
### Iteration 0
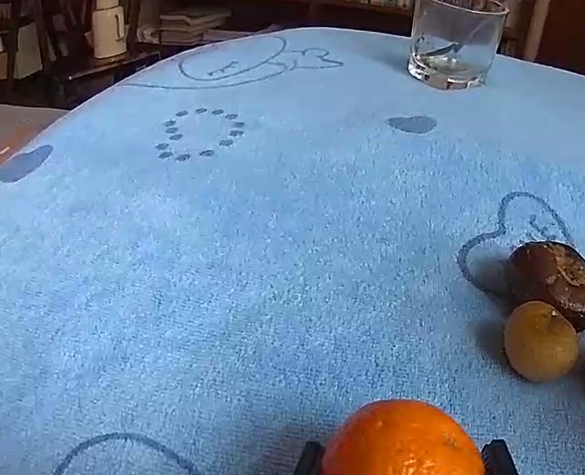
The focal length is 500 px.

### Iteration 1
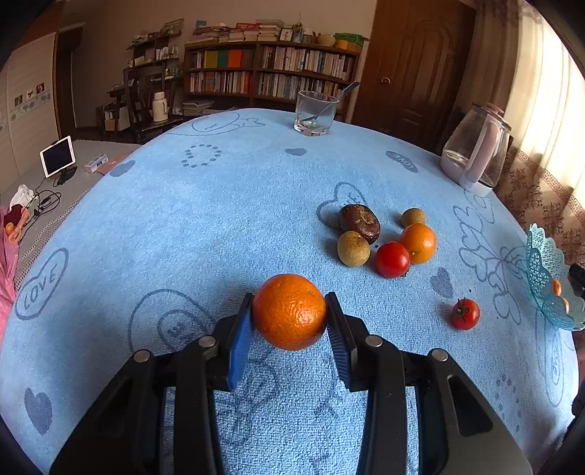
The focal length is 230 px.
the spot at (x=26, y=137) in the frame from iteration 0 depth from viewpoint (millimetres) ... 1162

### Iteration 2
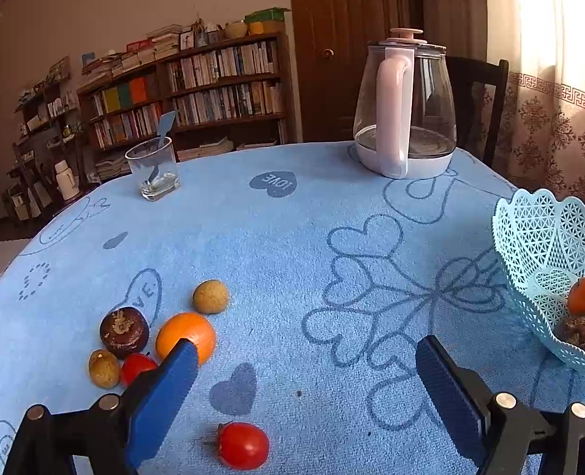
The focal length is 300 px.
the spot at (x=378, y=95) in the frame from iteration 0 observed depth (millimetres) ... 353
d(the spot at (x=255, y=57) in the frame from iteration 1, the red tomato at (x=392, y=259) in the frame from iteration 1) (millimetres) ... 2043
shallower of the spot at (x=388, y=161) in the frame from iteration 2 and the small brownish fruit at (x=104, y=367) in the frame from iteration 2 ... small brownish fruit at (x=104, y=367) in the frame from iteration 2
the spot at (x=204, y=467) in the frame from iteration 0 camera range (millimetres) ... 131
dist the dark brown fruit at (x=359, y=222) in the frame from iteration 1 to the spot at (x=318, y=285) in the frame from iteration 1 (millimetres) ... 65
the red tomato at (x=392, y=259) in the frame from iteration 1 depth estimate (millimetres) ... 161
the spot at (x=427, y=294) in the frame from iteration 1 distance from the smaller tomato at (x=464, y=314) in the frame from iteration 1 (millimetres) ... 39
